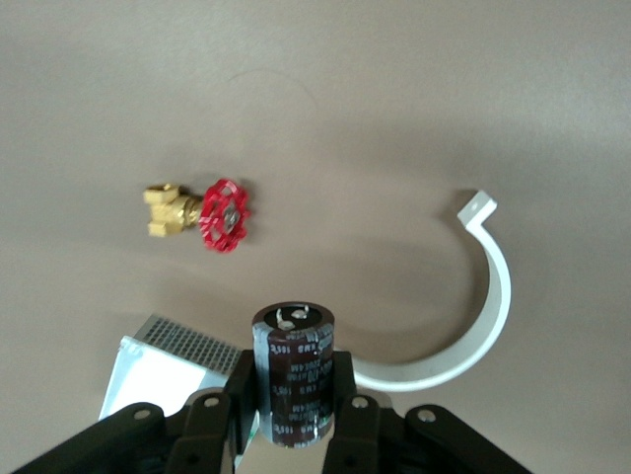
Measured end to end, the brown cylindrical capacitor is approximately 5.1 centimeters.
Between the valve near (x=220, y=214) and the brown cylindrical capacitor near (x=292, y=333), the distance is 14.7 centimeters.
The brown cylindrical capacitor measures 2.6 centimeters across.
The valve near (x=220, y=214) lies at roughly 25.5 centimeters from the camera.
The camera sees the white curved clamp at a depth of 31.8 centimeters.
